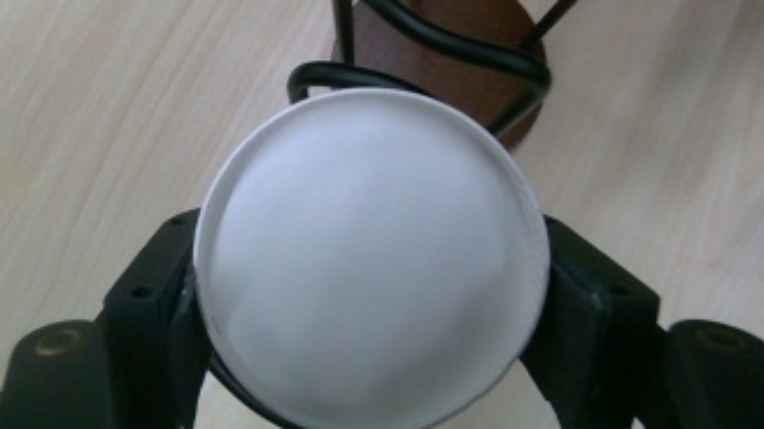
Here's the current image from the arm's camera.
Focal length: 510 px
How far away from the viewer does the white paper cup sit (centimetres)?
The z-distance from the camera to the white paper cup is 8.2cm.
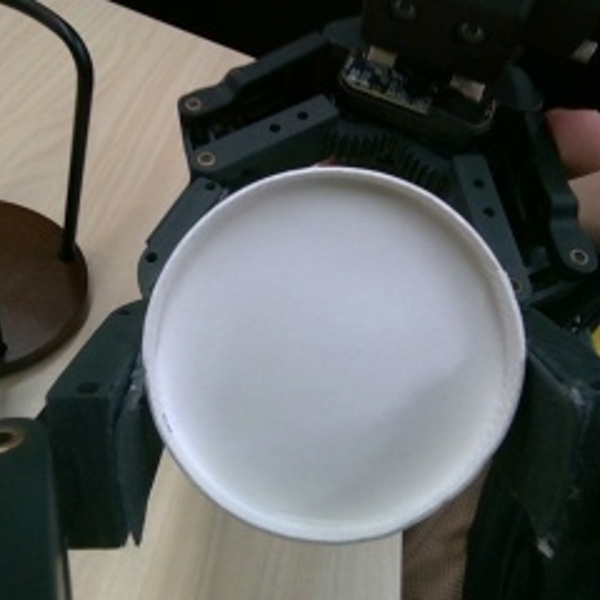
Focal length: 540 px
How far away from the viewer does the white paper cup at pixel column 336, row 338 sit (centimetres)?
The z-distance from the camera to the white paper cup at pixel column 336, row 338 is 8.2cm.
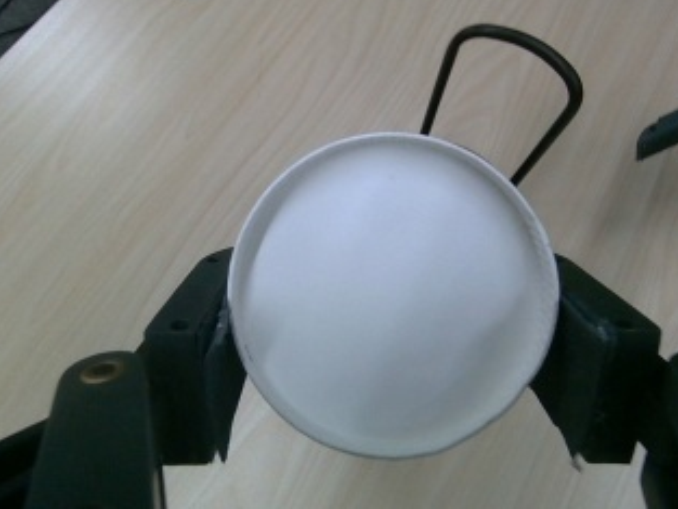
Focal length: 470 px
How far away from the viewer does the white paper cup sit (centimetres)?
The z-distance from the camera to the white paper cup is 8.3cm.
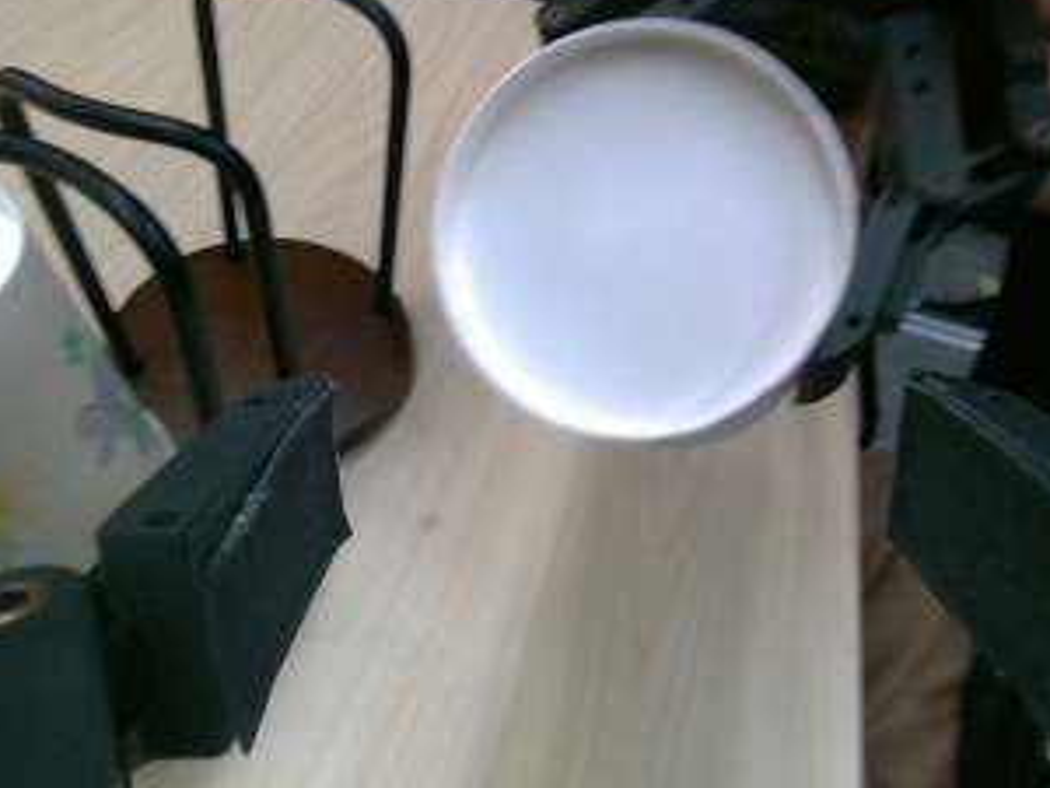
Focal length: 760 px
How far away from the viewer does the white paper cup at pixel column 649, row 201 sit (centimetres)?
The z-distance from the camera to the white paper cup at pixel column 649, row 201 is 9.9cm.
